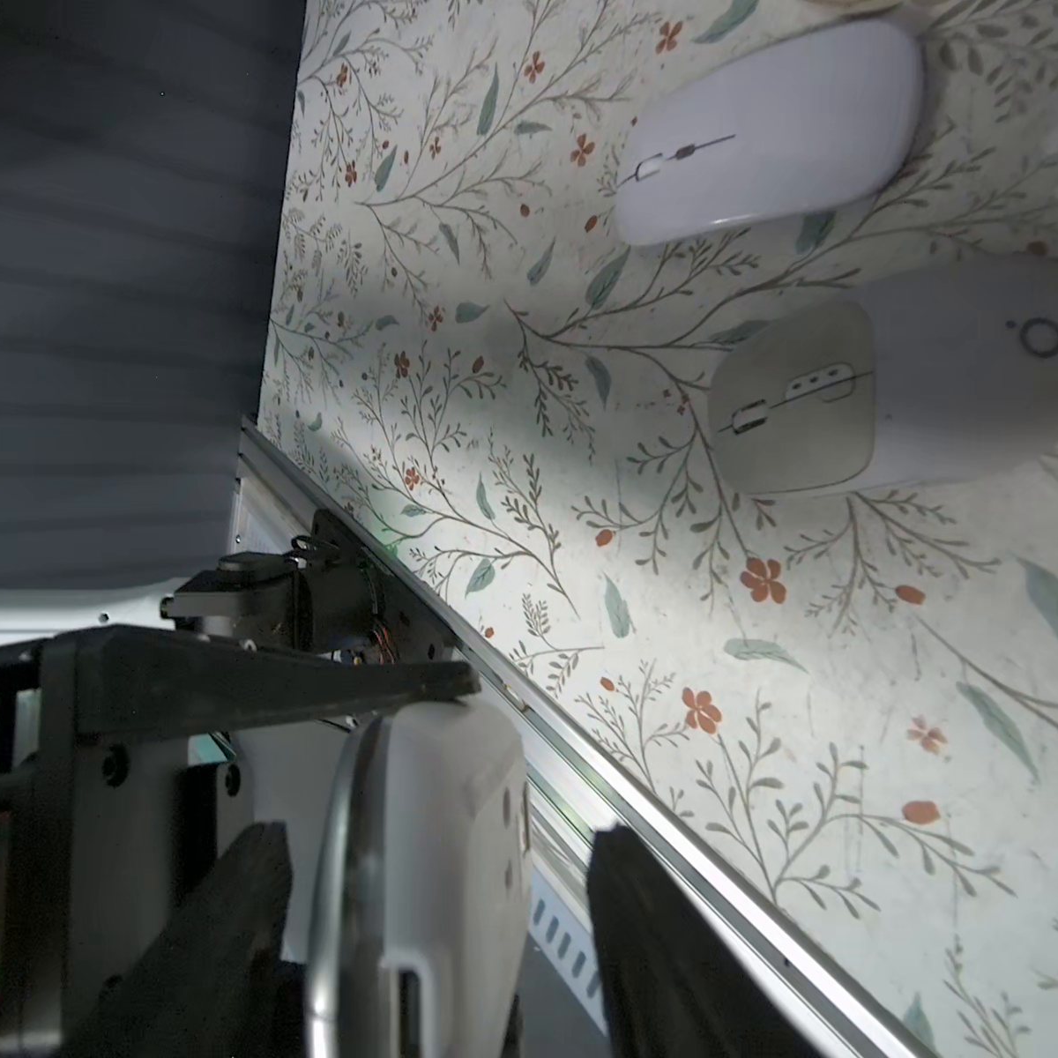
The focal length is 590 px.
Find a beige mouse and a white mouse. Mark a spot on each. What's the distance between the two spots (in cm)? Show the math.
Beige mouse: at (906, 384), depth ≈ 17.4 cm
White mouse: at (769, 130), depth ≈ 21.2 cm
Gap across the image ≈ 9.5 cm
Depth gap = 21.2 - 17.4 = 3.8 cm
Distance = sqrt(gap across the image^2 + depth gap^2) = sqrt(9.5^2 + 3.8^2) = 10.2 cm
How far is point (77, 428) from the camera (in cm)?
57.3
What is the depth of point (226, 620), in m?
0.38
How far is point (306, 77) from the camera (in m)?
0.52
